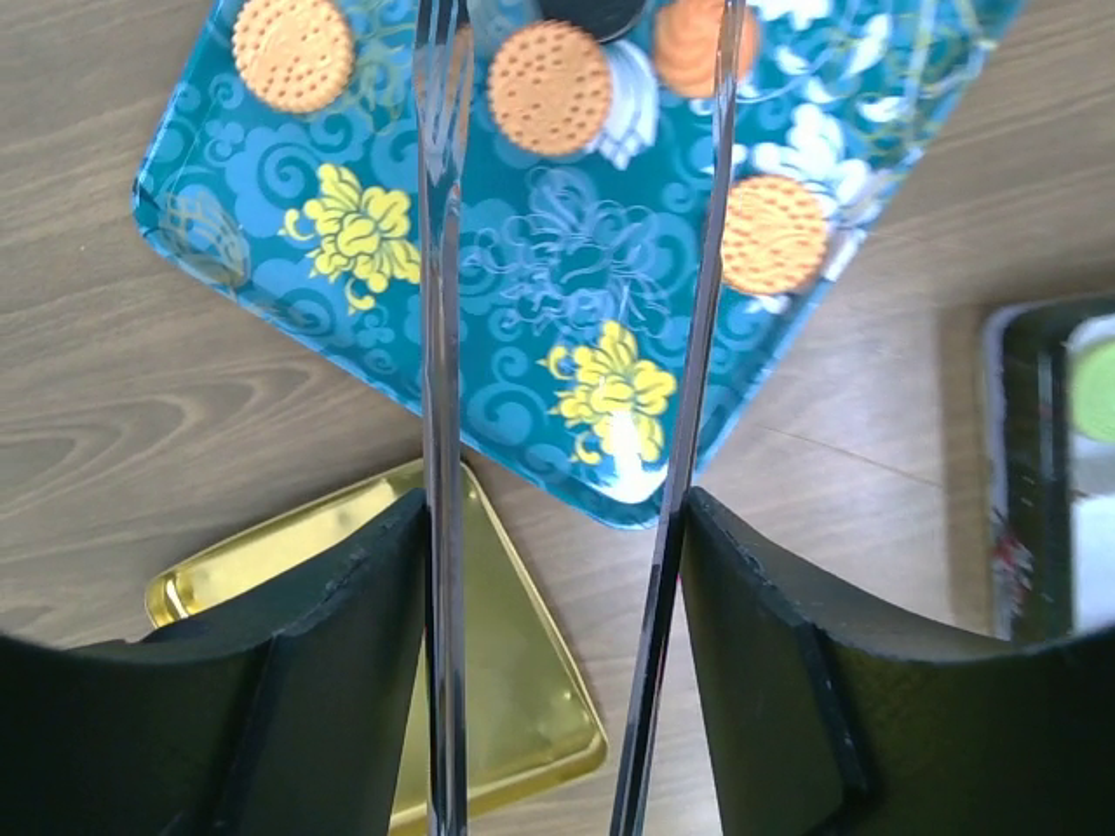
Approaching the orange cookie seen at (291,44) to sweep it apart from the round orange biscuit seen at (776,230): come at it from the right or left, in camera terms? right
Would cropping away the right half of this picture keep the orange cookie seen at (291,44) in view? yes
